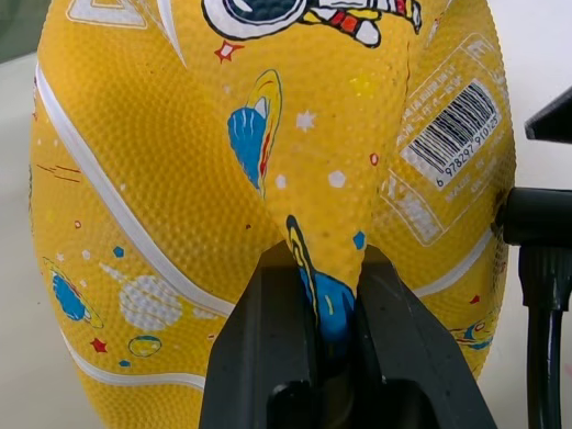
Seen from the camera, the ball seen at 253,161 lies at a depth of 7.0cm.
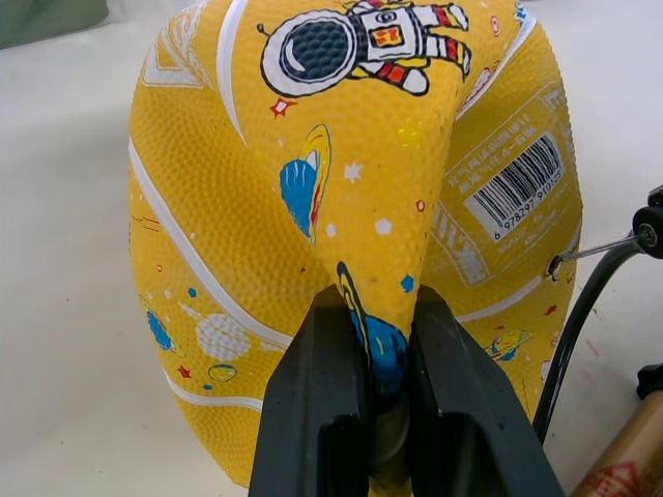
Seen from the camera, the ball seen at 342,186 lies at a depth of 6.7cm.
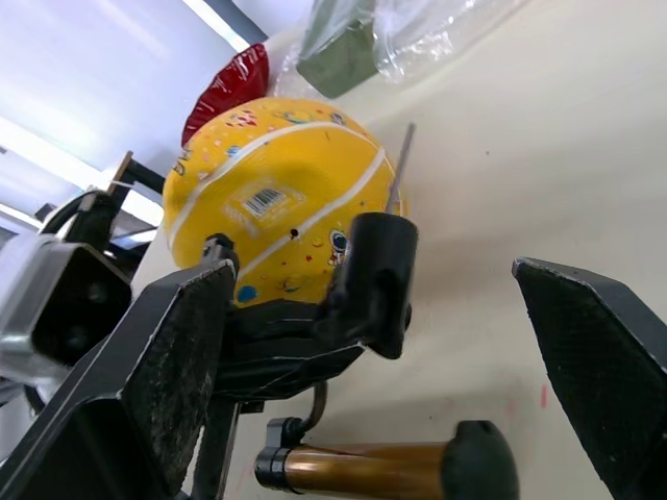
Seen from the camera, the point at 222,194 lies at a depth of 26.0cm.
